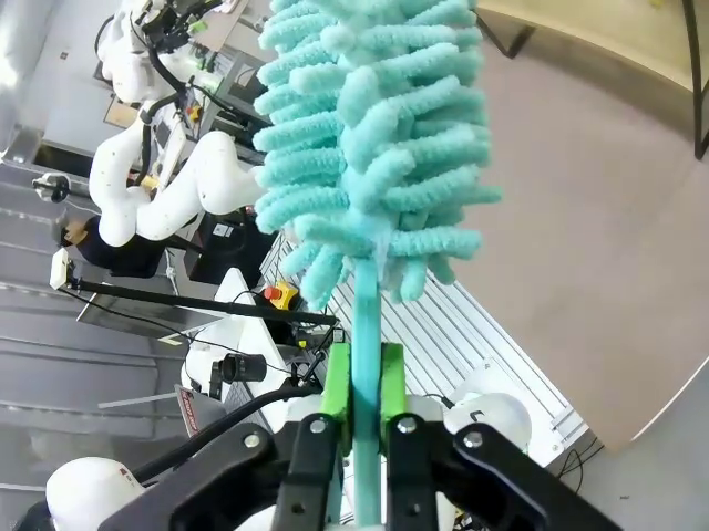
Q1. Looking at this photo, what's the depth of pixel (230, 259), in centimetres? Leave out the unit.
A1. 244

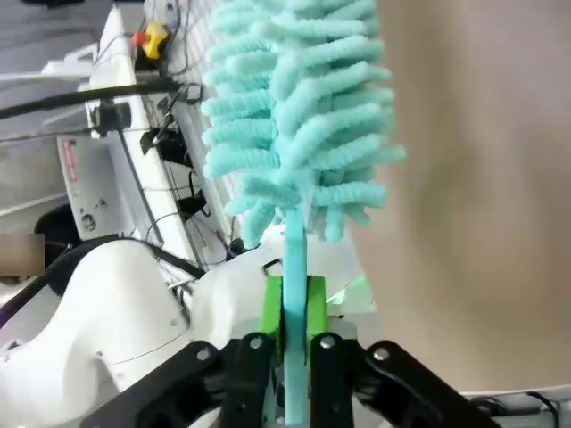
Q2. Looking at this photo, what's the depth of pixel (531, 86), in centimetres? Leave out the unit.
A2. 18

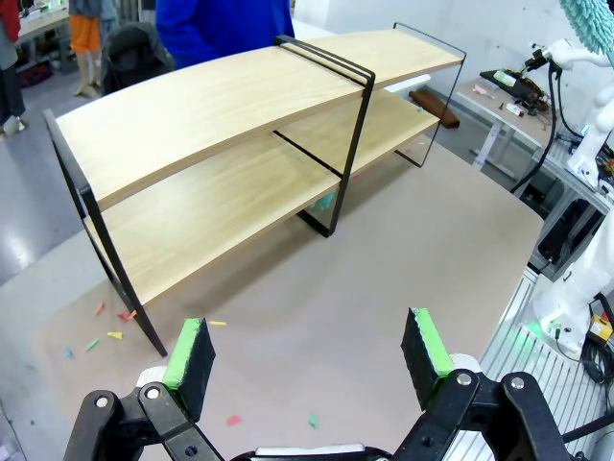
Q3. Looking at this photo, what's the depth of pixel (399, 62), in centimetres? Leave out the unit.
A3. 58

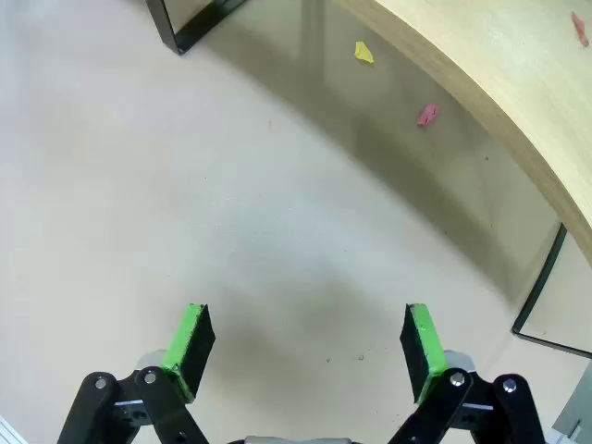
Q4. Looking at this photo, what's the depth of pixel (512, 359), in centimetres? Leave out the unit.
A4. 26

